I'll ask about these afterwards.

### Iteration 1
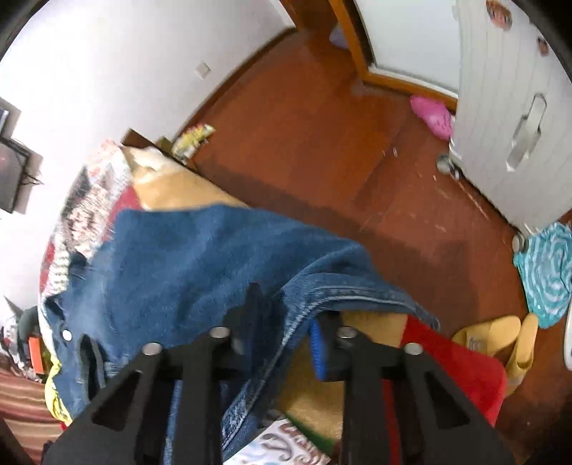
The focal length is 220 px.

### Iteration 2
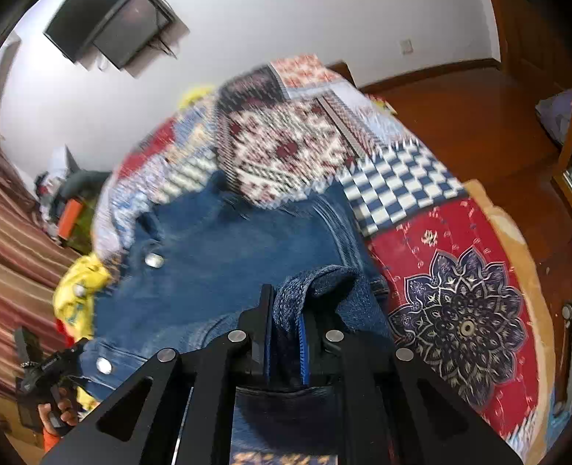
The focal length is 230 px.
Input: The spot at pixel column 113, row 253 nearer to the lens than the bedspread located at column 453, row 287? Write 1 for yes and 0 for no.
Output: 0
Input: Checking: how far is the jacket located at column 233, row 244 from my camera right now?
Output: approximately 21.2 cm
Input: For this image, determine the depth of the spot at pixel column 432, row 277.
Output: approximately 13.7 cm
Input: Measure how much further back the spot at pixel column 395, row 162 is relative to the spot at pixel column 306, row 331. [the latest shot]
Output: approximately 14.4 cm
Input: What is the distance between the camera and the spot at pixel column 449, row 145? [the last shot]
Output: approximately 74.7 cm
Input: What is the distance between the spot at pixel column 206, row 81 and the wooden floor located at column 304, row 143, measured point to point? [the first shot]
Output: approximately 99.6 cm
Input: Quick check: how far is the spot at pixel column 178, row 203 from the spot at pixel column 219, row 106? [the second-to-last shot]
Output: approximately 138.3 cm
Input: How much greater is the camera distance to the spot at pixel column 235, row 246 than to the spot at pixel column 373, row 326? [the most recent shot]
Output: approximately 9.4 cm
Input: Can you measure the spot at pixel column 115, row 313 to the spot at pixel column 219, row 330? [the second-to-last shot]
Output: approximately 12.3 cm
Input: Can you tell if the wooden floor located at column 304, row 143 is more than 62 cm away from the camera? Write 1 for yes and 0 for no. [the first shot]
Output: 1
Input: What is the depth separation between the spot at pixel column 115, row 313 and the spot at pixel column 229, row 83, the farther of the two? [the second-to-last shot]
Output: approximately 115.0 cm
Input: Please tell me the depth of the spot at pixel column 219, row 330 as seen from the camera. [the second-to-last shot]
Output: approximately 7.6 cm
